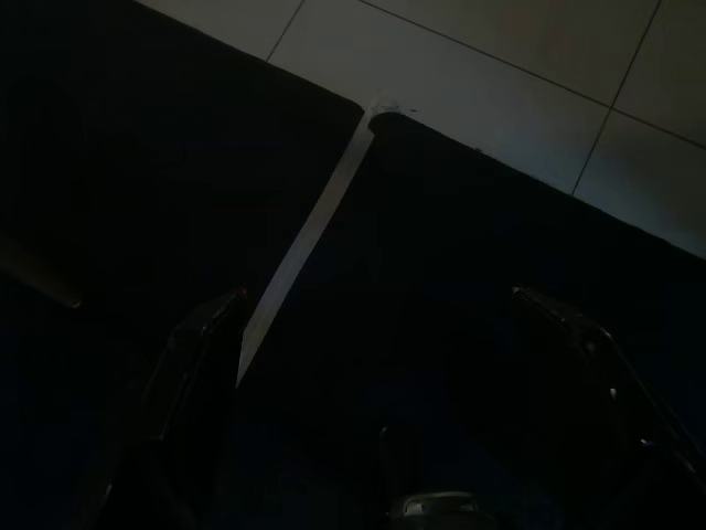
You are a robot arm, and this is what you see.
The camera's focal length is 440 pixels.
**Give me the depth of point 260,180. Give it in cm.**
approx. 74.1 centimeters

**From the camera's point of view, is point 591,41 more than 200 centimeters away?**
nope

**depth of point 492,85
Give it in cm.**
approx. 77.5 centimeters

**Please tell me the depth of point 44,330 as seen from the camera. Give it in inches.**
approx. 27.1 inches

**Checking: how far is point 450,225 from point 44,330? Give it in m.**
approx. 0.660 meters

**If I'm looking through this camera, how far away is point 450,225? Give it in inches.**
approx. 28.2 inches

